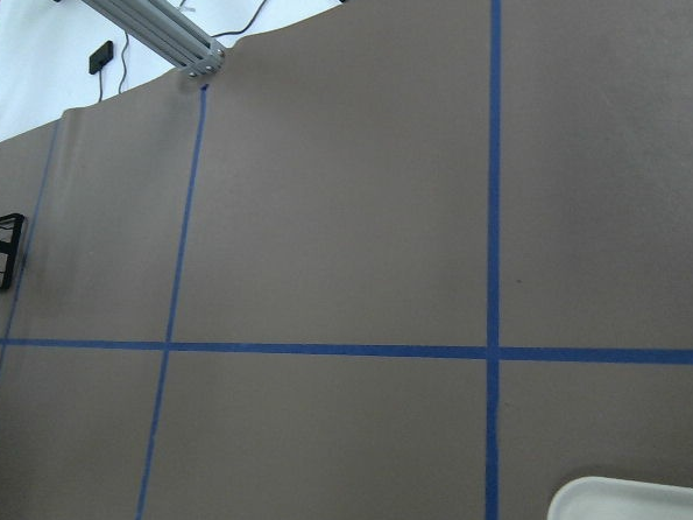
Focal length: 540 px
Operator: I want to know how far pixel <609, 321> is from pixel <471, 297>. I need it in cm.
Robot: 10.6
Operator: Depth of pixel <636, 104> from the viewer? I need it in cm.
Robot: 42.4
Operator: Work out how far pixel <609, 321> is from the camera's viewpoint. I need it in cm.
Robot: 39.2
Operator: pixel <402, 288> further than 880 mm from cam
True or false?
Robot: false
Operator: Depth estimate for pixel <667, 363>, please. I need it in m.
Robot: 0.365
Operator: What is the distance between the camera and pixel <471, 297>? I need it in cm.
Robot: 45.3
